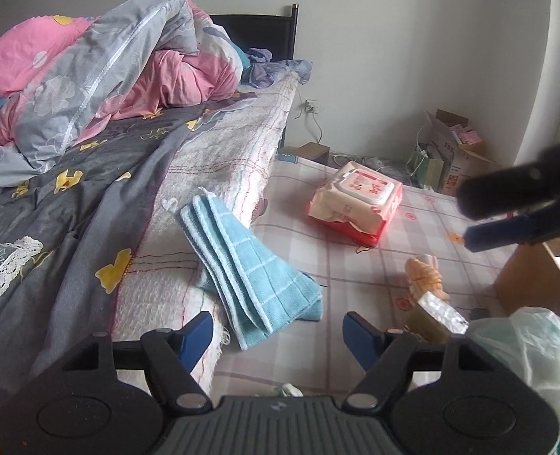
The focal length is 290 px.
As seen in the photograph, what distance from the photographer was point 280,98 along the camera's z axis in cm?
98.2

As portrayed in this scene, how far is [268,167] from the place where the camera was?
1.739ft

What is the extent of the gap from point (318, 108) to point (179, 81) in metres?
1.210

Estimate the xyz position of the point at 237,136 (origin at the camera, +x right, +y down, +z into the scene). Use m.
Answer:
(-0.091, -0.195, 0.594)

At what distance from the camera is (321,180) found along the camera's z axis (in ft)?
1.785

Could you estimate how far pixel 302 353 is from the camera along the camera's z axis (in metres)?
0.261

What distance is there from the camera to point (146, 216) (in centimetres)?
34.8

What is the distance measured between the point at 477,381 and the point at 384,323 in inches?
10.33

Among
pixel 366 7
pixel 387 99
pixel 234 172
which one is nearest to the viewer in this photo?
pixel 234 172

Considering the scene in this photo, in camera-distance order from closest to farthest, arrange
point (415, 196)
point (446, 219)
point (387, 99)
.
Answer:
point (446, 219) < point (415, 196) < point (387, 99)

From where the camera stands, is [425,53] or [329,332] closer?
[329,332]

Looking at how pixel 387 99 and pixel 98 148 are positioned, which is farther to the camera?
pixel 387 99

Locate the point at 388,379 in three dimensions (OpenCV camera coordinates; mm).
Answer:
(29, 39, 64)

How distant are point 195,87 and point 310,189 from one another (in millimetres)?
598

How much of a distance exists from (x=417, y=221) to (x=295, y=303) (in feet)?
1.065

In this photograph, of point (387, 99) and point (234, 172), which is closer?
point (234, 172)

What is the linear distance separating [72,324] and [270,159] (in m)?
0.450

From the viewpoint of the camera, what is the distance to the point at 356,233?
396mm

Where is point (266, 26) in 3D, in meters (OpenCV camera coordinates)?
(-0.077, -1.216, 1.435)

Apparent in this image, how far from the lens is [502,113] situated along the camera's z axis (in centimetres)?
129.7

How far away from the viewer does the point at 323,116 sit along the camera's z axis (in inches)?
71.52

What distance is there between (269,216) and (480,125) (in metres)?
1.903

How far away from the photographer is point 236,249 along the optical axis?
10.11 inches
